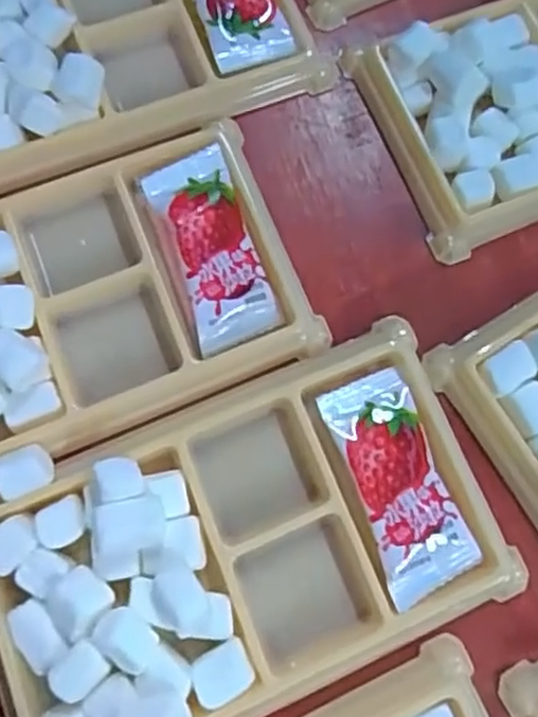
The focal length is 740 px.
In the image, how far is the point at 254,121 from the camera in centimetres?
23.6

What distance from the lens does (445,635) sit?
21.4 centimetres

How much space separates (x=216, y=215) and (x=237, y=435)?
64 mm

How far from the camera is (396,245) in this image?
23.1 cm

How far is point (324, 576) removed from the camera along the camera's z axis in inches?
8.50

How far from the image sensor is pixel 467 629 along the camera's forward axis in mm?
215

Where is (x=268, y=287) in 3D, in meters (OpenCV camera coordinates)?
(0.000, -0.022, 0.220)

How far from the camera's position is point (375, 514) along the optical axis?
20.7 centimetres

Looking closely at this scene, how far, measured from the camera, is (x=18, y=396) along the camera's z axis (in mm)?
204

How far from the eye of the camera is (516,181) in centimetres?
23.2

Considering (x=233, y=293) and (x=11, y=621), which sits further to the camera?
(x=233, y=293)

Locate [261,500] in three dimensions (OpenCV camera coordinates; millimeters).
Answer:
(-2, 38, 217)

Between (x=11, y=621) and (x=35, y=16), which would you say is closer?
(x=11, y=621)

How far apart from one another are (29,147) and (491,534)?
0.566 ft

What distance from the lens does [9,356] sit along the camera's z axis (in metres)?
0.199

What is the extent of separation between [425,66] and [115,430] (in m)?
0.148

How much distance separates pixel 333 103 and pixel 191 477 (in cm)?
12.7

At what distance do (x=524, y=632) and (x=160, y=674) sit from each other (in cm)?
9.8

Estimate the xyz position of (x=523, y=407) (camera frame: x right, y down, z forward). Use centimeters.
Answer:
(7.2, 1.3, 21.6)
